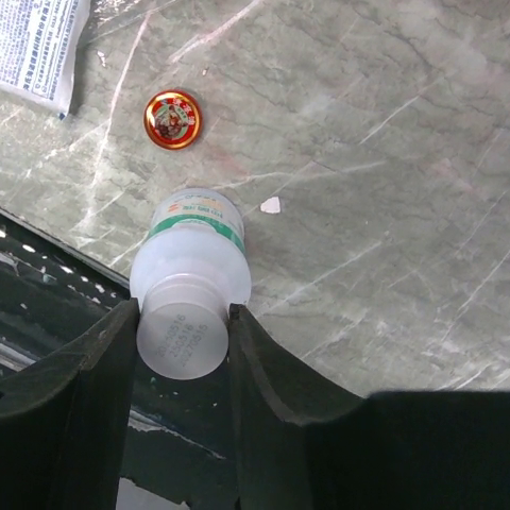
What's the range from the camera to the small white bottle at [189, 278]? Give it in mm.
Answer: 149
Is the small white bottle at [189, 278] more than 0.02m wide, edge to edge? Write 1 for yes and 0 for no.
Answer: 1
